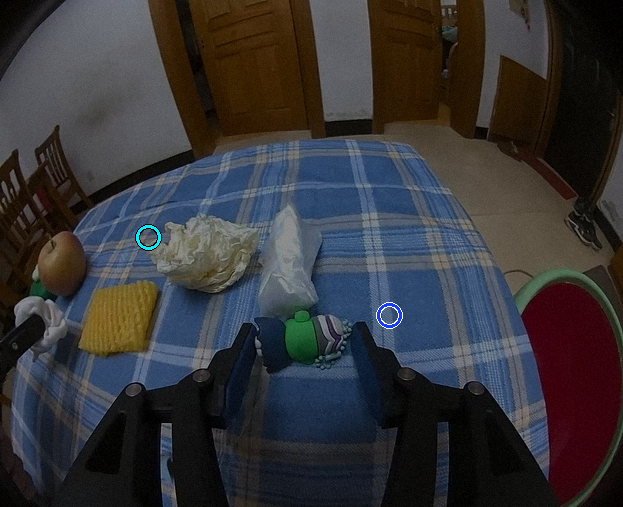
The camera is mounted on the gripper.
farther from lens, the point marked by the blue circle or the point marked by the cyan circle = point marked by the cyan circle
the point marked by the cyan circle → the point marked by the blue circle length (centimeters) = 22.6
